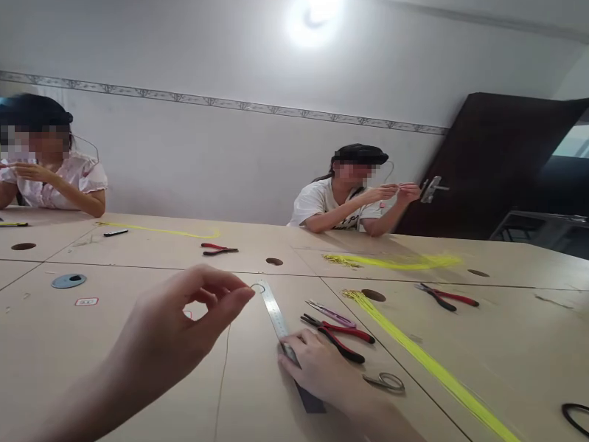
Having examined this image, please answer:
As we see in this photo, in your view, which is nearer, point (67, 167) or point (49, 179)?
point (49, 179)

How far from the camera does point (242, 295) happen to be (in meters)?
0.16

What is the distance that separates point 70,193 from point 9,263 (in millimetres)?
392

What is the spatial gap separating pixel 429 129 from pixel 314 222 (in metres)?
1.85

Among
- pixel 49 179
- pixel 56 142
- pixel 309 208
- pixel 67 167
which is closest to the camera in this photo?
pixel 49 179

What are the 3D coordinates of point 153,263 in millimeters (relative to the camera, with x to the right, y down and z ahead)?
(-368, 154, 543)

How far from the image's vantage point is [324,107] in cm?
200.4

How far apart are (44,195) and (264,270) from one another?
1.00m

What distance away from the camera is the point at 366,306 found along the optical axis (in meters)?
0.60

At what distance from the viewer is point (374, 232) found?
1.20 metres

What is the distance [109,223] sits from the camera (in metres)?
0.75

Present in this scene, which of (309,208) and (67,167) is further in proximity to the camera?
(309,208)

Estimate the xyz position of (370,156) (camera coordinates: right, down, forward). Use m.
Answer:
(0.314, -0.377, 1.182)

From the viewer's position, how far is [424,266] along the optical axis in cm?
98.2

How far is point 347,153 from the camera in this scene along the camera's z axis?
1161mm

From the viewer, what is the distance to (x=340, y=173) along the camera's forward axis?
1176mm

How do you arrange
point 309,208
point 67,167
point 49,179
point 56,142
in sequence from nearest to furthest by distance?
point 49,179 < point 56,142 < point 67,167 < point 309,208

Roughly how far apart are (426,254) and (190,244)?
0.95m

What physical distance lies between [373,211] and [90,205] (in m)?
1.33

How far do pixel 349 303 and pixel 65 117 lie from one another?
119.0cm

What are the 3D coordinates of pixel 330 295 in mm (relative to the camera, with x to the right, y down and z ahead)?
(75, 234, 609)

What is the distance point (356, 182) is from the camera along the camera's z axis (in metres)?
1.22
